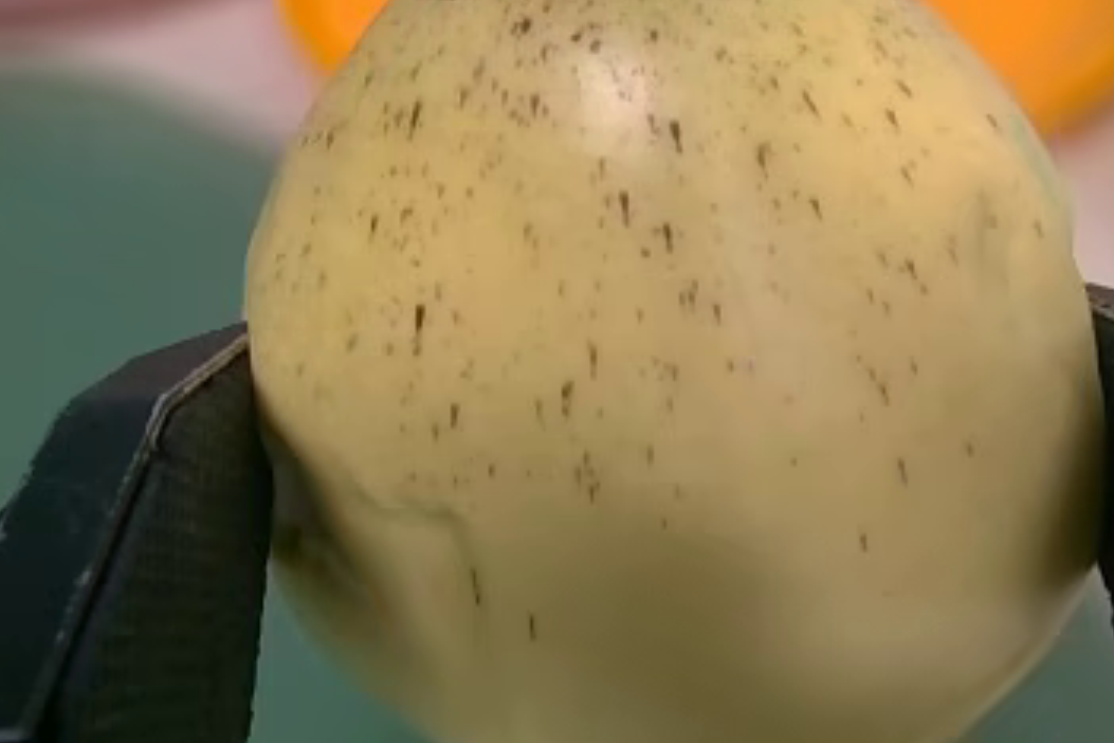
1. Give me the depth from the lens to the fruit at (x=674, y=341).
It's about 0.074m away.
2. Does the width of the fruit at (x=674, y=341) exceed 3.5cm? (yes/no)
Yes.
